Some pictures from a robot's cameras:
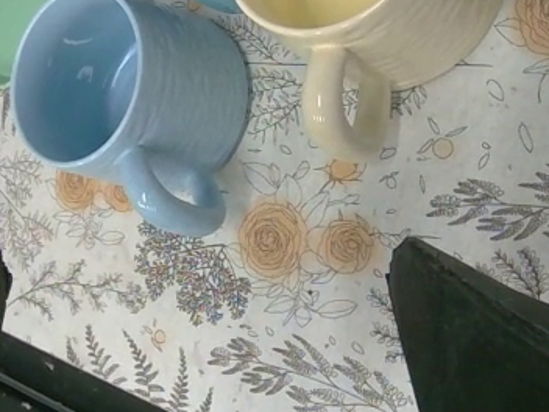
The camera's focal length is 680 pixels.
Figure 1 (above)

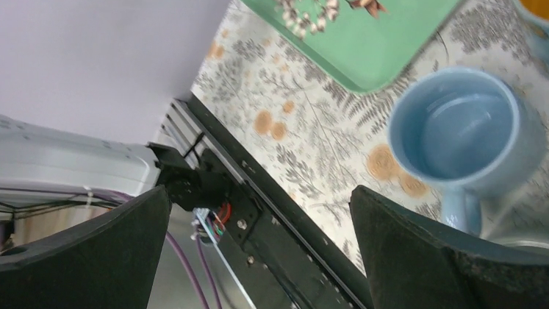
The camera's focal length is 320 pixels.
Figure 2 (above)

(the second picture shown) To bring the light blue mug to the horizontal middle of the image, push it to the left.
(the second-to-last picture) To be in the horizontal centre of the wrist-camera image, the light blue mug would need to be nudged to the right.
